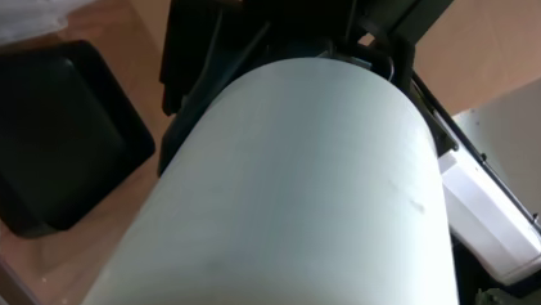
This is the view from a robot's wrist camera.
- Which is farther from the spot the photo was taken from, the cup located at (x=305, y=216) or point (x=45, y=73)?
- point (x=45, y=73)
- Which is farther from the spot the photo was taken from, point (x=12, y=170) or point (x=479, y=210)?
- point (x=12, y=170)
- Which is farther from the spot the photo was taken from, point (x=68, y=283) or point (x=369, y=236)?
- point (x=68, y=283)
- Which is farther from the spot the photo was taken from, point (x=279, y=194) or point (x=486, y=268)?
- point (x=486, y=268)
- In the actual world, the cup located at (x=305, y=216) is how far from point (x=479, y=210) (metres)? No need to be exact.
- ~0.30 meters
